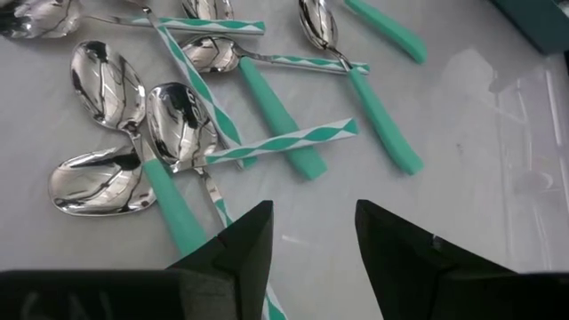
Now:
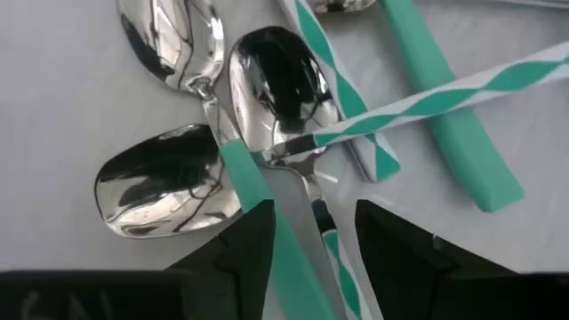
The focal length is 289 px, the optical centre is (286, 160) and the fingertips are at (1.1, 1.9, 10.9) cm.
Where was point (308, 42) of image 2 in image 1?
[197, 91]
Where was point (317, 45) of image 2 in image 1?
[203, 94]
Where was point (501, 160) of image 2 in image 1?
[314, 154]
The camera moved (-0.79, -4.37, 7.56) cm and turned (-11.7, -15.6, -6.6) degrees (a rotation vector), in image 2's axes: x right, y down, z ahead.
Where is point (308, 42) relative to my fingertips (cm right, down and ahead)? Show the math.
In image 1: (197, 91)
Lens distortion: small
With the camera's turn undone = (197, 91) rotated by (11.7, 15.6, 6.6) degrees = (287, 23)
Shift in x = 287 - 308 = -21 px
Pixels from centre = 287 - 286 = 1 px
Depth = (focal length × move right - pixels from centre × move ahead) / shift = (289 × (-0.79) - 1 × 7.56) / (-21) = (-228.31 - 7.56) / (-21) = -235.87 / (-21) = 11.2 cm
Right of the camera = (x - centre x) × depth / focal length = (308 - 286) × 11.2 / 289 = 0.9 cm
Down from the camera = (y - centre y) × depth / focal length = (42 - 160) × 11.2 / 289 = -4.6 cm
Offset = (right, down, depth) - fingertips = (0.9, -4.6, 11.2) - (1.1, 1.9, 10.9) = (-0.2, -6.5, 0.3) cm
Between the fingers? no
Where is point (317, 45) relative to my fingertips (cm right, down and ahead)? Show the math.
In image 1: (203, 94)
Lens distortion: small
With the camera's turn undone = (203, 94) rotated by (11.7, 15.6, 6.6) degrees = (293, 26)
Shift in x = 293 - 317 = -24 px
Pixels from centre = 293 - 286 = 7 px
Depth = (focal length × move right - pixels from centre × move ahead) / shift = (289 × (-0.79) - 7 × 7.56) / (-24) = (-228.31 - 52.92) / (-24) = -281.23 / (-24) = 11.7 cm
Right of the camera = (x - centre x) × depth / focal length = (317 - 286) × 11.7 / 289 = 1.3 cm
Down from the camera = (y - centre y) × depth / focal length = (45 - 160) × 11.7 / 289 = -4.7 cm
Offset = (right, down, depth) - fingertips = (1.3, -4.7, 11.7) - (1.1, 1.9, 10.9) = (0.2, -6.6, 0.8) cm
Between the fingers? no
